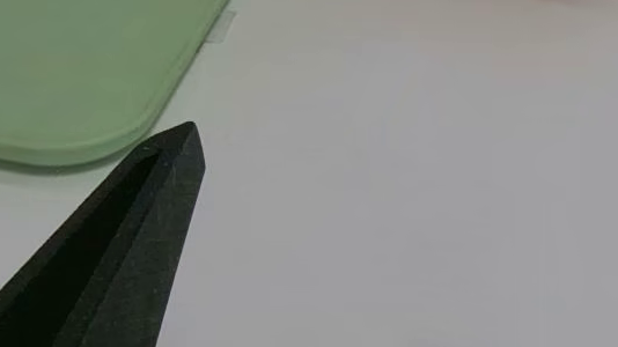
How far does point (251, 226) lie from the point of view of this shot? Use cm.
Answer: The depth is 26.6 cm.
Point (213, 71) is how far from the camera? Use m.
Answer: Estimated at 0.337 m.
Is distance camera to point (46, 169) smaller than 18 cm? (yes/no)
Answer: No.
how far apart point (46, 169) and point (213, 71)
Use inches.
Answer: Approximately 3.5 in.
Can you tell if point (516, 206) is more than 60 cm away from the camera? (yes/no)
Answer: No.
